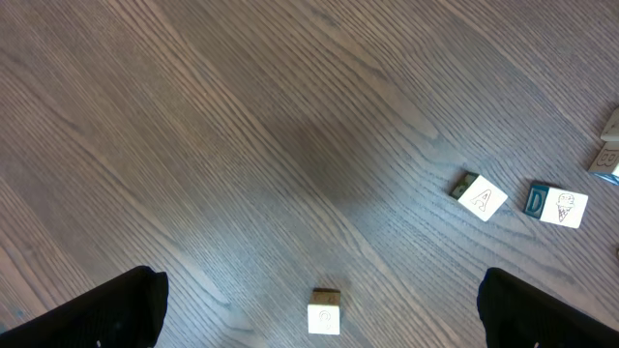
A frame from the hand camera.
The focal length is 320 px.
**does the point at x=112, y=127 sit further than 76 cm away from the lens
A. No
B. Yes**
A

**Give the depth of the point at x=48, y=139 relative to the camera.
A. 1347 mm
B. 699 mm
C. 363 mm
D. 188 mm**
C

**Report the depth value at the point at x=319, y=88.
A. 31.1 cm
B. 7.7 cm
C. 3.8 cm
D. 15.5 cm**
A

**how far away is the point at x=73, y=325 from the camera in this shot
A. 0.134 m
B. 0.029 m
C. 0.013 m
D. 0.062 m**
D

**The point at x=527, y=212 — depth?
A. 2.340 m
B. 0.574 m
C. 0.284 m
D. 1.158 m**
C

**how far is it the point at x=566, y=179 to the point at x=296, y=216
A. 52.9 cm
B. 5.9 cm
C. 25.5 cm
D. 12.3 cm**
C

